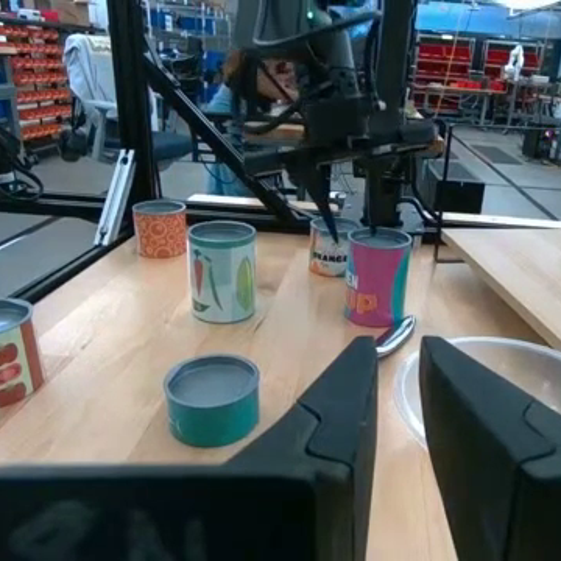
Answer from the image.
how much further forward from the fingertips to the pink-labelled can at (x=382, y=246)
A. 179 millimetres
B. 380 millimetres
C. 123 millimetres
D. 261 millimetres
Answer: B
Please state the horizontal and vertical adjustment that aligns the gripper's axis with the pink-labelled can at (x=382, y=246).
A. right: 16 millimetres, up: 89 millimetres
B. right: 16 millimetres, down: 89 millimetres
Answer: B
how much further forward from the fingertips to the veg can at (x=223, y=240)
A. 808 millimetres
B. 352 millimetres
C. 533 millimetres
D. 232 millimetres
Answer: B
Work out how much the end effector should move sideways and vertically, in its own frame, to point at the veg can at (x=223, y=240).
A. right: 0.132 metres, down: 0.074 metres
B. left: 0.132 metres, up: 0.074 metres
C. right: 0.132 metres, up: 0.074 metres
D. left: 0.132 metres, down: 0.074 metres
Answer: D
